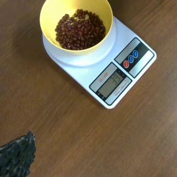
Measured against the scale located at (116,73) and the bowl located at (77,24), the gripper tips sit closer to the scale.
